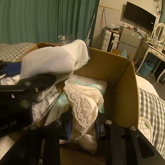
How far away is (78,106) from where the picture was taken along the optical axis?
87 mm

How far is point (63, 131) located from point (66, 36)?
200.8cm

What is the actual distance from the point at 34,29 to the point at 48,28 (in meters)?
0.445

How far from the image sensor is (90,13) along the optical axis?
1371 mm

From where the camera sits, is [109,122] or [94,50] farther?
[94,50]

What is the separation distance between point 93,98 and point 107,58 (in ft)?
0.303

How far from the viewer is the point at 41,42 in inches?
6.07

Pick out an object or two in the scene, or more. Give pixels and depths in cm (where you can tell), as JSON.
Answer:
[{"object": "cream lace-trimmed cloth", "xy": [83, 102]}, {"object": "pale towel packet", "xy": [58, 111]}, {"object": "box", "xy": [130, 88], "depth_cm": 12.4}]

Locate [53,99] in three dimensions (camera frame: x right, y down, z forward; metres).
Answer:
(-0.045, 0.027, 0.122)

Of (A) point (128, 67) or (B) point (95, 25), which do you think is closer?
(A) point (128, 67)

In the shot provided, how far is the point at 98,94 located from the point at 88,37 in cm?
189.8

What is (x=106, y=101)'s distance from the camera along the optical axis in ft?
0.595

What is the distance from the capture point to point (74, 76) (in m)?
0.190

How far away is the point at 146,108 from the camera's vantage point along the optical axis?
0.168 m

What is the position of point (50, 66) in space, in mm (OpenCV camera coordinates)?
(-33, -17, 82)

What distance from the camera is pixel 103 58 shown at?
0.502 feet

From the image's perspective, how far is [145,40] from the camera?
1205mm

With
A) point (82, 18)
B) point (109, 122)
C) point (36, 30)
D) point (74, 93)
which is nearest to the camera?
point (109, 122)
